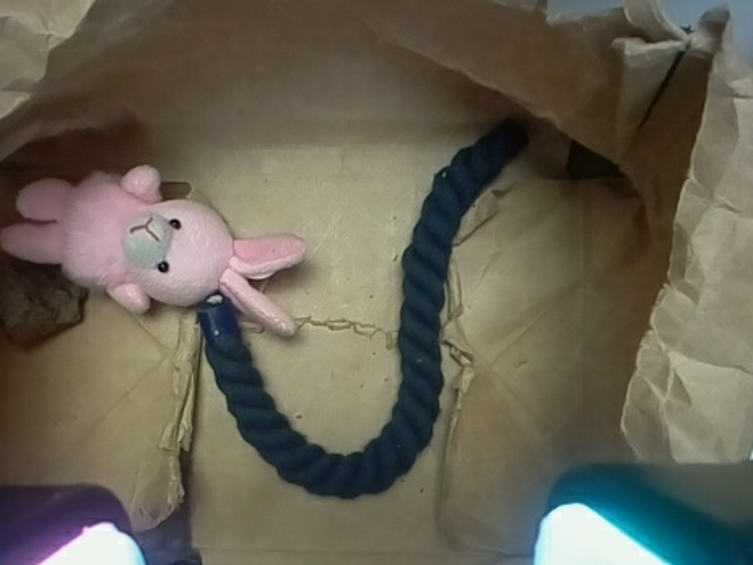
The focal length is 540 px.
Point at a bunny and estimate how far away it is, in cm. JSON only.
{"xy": [121, 240], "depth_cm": 18.7}
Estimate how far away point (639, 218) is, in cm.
19.0
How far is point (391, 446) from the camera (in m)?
0.210
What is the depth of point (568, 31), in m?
0.132
